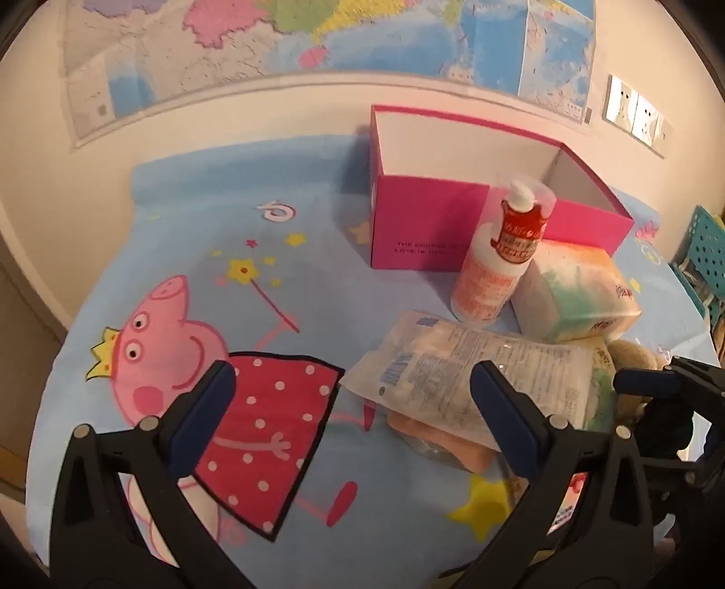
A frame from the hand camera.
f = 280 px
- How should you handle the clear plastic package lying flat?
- Pinch an edge gently and lift slowly.
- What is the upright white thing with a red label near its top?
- It is a bottle with a white cap.
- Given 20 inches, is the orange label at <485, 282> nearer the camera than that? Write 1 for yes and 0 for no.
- 1
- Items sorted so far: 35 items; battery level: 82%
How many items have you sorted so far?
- I have sorted 35 items so far.
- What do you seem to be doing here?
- I seem to be tidying or picking up items from a cloth-covered surface, perhaps to put them in the open box.
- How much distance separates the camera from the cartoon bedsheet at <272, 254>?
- 9.9 inches.
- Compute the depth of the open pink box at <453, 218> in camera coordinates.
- 7.3 inches.
